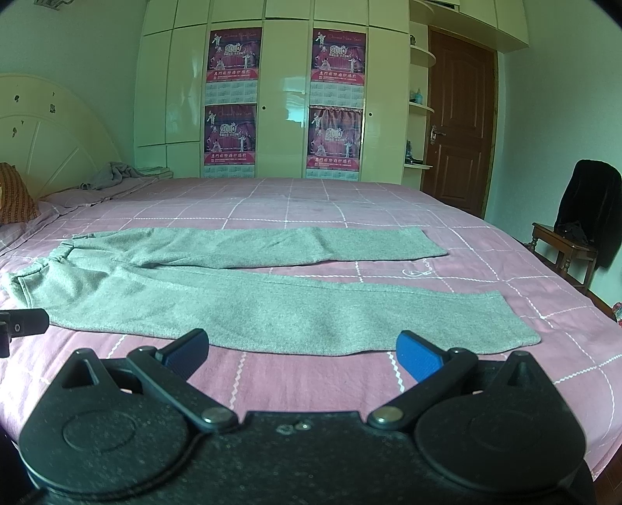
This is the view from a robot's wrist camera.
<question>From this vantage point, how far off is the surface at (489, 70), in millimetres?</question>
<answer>2087 mm</answer>
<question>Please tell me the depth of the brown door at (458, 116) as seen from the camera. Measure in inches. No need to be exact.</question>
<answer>93 in</answer>
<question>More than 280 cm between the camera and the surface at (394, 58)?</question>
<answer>no</answer>
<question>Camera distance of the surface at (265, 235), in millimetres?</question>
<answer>556 mm</answer>
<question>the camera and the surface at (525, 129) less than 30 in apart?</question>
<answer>no</answer>
